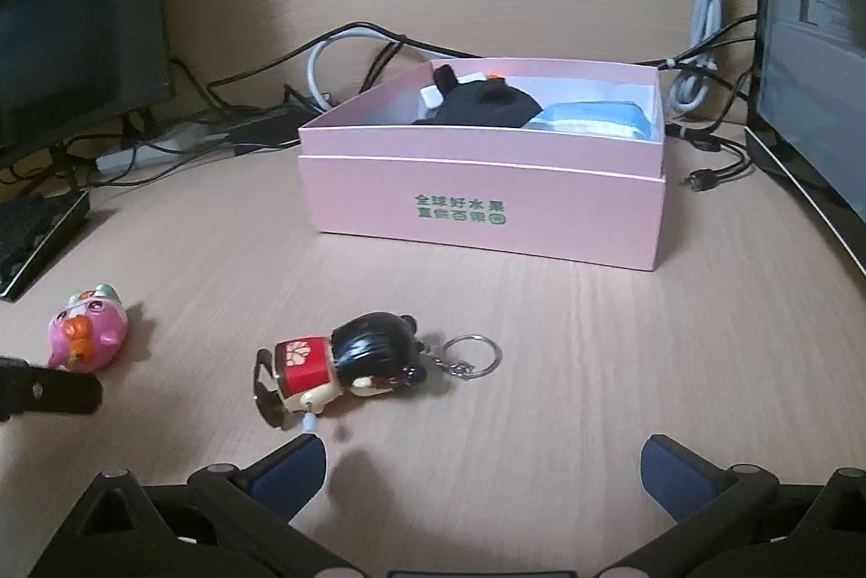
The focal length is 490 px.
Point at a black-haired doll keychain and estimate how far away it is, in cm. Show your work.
Location: (375, 355)
Edge pixels: (359, 317), (383, 393)
Span in the image = √((383 − 359)² + (393 − 317)²) = 80 px
True span ≈ 2.9 cm
Depth = focal length × true span ÷ span in the image = 490 × 2.9 ÷ 80 = 17.8 cm
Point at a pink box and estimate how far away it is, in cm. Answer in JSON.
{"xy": [548, 194], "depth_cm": 22.2}
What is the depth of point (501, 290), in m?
0.23
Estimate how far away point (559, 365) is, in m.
0.19
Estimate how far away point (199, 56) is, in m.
0.45
